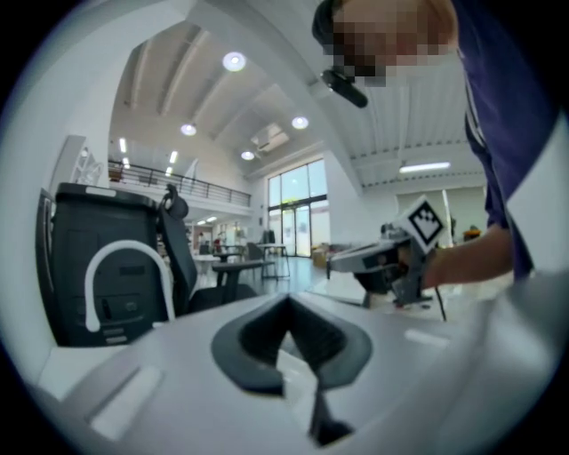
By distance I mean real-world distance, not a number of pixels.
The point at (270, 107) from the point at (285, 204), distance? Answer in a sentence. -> It comes to 4.07 m.
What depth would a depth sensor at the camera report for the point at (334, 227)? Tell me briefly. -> Looks like 4.57 m.
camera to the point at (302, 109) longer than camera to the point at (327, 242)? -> No.
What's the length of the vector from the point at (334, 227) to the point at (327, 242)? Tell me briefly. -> approx 0.70 m
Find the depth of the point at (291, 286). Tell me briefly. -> Depth: 2.29 m.
